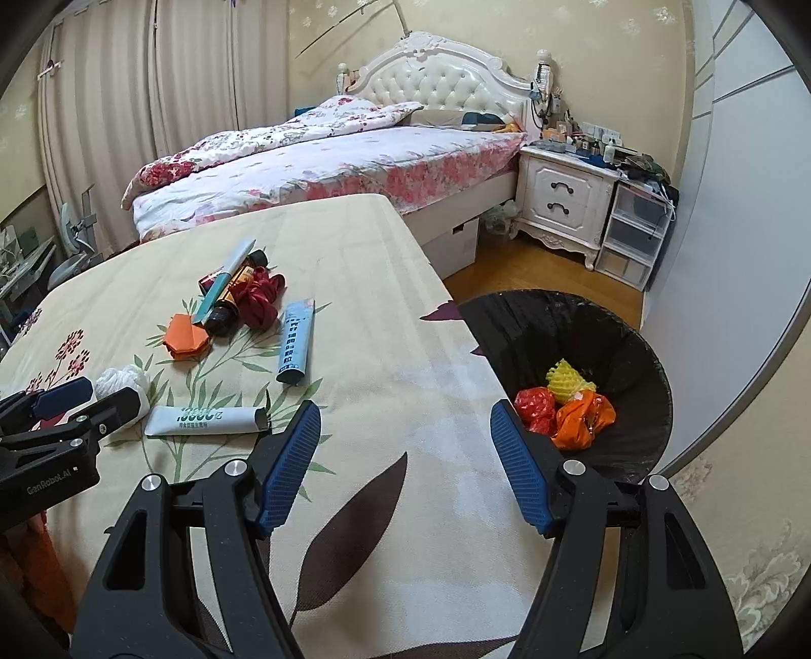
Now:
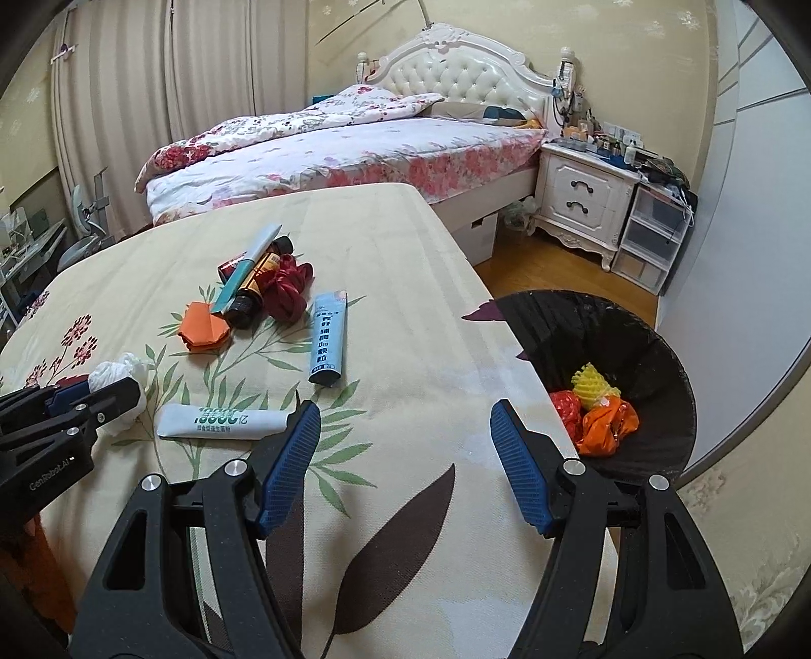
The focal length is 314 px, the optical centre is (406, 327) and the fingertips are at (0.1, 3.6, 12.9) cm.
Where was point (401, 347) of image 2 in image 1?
[361, 347]
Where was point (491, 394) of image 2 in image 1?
[445, 388]
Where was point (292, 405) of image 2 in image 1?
[263, 402]
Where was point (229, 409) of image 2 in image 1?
[207, 408]
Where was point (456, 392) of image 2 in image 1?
[411, 387]
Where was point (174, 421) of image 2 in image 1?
[160, 421]
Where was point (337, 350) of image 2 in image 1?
[302, 351]
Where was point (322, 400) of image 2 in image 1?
[289, 398]
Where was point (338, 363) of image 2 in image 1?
[302, 363]
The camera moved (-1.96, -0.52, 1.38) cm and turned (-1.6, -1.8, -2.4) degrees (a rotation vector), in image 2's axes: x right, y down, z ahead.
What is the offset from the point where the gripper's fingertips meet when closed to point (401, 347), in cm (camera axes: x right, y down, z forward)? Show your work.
Same point in image 1: (361, 347)
Lens distortion: small
Without the rotation = (361, 347) rotated by (1.6, 1.8, 2.4) degrees = (370, 336)
Shift in x = 370 - 401 = -31 px
Pixels from centre = 370 - 406 = -36 px
Depth = (focal length * move right - pixels from centre * move ahead) / shift = (314 * (-1.96) - (-36) * 1.38) / (-31) = (-615.44 - (-49.68)) / (-31) = -565.76 / (-31) = 18.3 cm
Right of the camera = (x - centre x) * depth / focal length = (401 - 406) * 18.3 / 314 = -0.3 cm
Down from the camera = (y - centre y) * depth / focal length = (347 - 327) * 18.3 / 314 = 1.2 cm
From the fingertips = (right, down, depth) - fingertips = (-0.3, 1.2, 18.3) - (0.1, 3.6, 12.9) = (-0.4, -2.4, 5.4) cm
Between the fingers? no
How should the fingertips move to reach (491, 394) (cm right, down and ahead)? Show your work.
Same point in image 1: (445, 388)
Lens distortion: too large to triangulate
Depth by eye ≈ 16.1 cm
Right of the camera ≈ 4.6 cm
Down from the camera ≈ 3.6 cm
From the fingertips = (right, down, depth) - fingertips = (4.6, 3.6, 16.1) - (0.1, 3.6, 12.9) = (4.5, 0.0, 3.2) cm
Between the fingers? no
